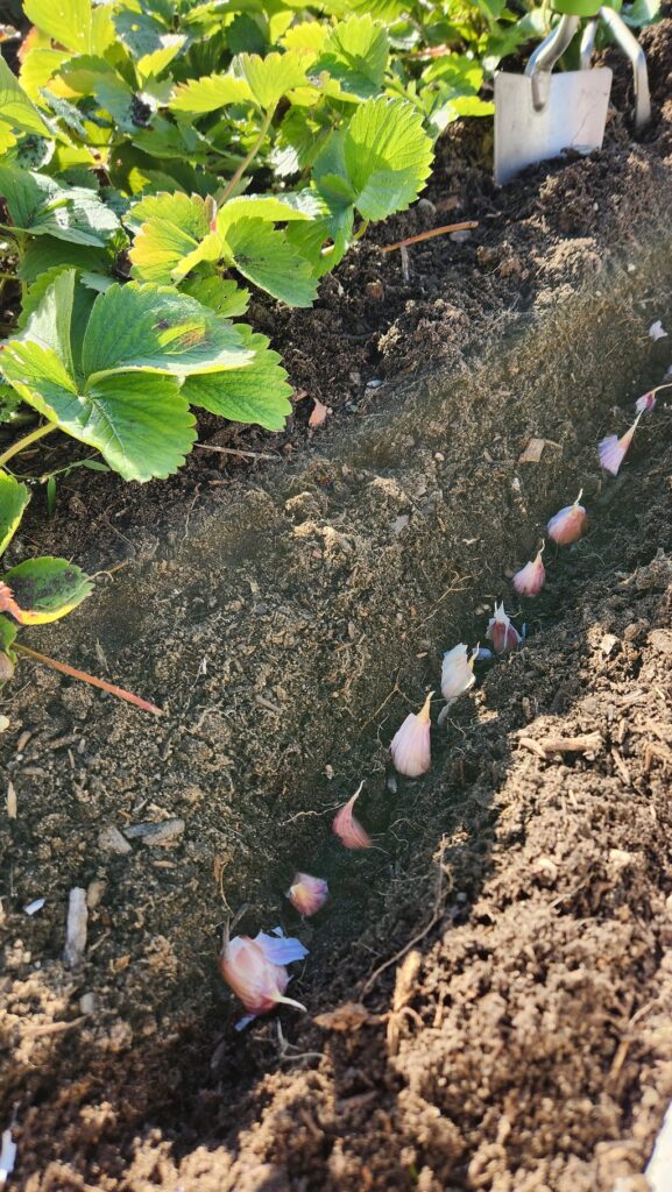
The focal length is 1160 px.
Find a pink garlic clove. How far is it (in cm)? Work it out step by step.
Pixel: (414, 743)
Edges: (405, 777), (430, 692)
Span in pixels = sqrt((430 - 405)^2 + (777 - 692)^2) = 89 px
Physical span ≈ 3.9 cm
Depth = focal length * physical span / span in pixels = 1160 * 3.9 / 89 = 50.8 cm
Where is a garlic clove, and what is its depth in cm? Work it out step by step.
Pixel: (254, 976)
Edges: (230, 941), (298, 1008)
Span in pixels = sqrt((298 - 230)^2 + (1008 - 941)^2) = 95 px
Physical span ≈ 3.8 cm
Depth = focal length * physical span / span in pixels = 1160 * 3.8 / 95 = 46.4 cm
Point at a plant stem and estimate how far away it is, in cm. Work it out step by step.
Pixel: (89, 679)
Edges: (13, 645), (162, 712)
Span in pixels = sqrt((162 - 13)^2 + (712 - 645)^2) = 163 px
Physical span ≈ 7.0 cm
Depth = focal length * physical span / span in pixels = 1160 * 7.0 / 163 = 49.8 cm
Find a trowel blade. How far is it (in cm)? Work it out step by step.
Pixel: (550, 121)
Edges: (494, 146), (610, 86)
Span in pixels = sqrt((610 - 494)^2 + (146 - 86)^2) = 131 px
Physical span ≈ 7.6 cm
Depth = focal length * physical span / span in pixels = 1160 * 7.6 / 131 = 67.3 cm
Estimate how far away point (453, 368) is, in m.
0.584
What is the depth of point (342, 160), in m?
0.569
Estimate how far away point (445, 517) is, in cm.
56.8
